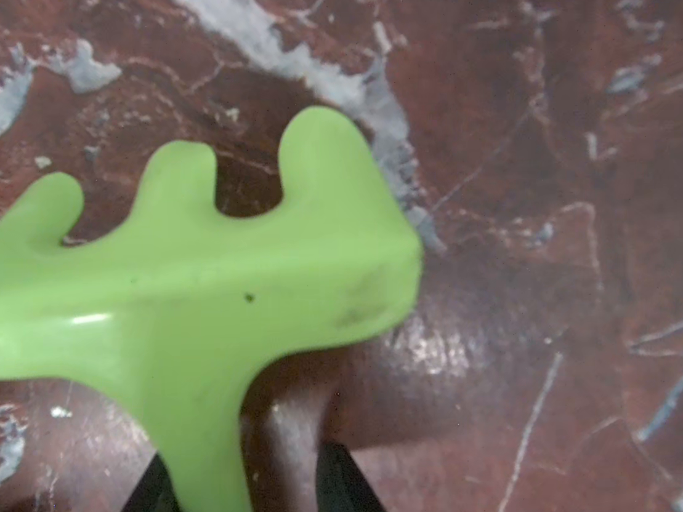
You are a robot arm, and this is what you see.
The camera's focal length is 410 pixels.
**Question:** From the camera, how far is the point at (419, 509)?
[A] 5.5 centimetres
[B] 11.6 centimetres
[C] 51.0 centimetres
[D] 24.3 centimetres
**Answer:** B

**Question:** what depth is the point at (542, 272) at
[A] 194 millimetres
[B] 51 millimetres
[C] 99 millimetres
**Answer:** C

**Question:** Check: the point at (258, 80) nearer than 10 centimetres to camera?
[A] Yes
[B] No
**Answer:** A

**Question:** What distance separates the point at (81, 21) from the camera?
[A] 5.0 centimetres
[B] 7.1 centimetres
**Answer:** B

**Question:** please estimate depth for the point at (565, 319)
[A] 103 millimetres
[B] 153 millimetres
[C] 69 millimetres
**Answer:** A

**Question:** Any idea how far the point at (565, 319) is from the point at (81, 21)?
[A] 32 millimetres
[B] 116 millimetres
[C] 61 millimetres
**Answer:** B

